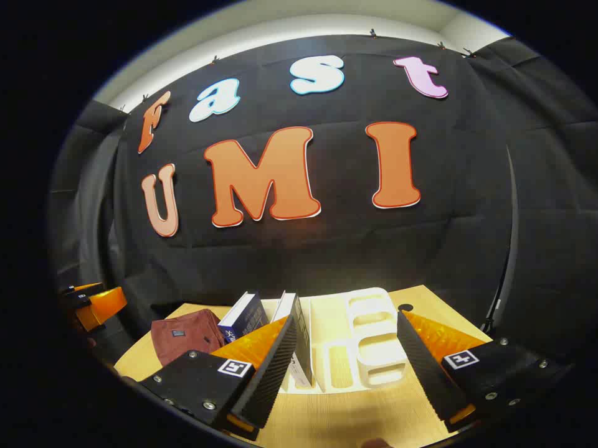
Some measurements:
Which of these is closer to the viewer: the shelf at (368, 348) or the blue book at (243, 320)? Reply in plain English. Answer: The shelf is in front.
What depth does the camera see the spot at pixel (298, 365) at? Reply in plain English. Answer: Its depth is about 27.9 cm.
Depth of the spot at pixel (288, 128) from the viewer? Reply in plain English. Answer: Close to 52.3 cm.
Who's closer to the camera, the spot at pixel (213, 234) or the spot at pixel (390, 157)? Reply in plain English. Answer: The spot at pixel (390, 157) is in front.
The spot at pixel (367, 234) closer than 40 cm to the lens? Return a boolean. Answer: false
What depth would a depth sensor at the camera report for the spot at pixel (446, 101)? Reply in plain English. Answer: It's 44.6 cm away.
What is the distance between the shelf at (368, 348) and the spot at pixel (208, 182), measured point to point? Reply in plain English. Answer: Close to 65.2 cm.
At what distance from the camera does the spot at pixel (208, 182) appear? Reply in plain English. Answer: The spot at pixel (208, 182) sits about 59.0 cm away.
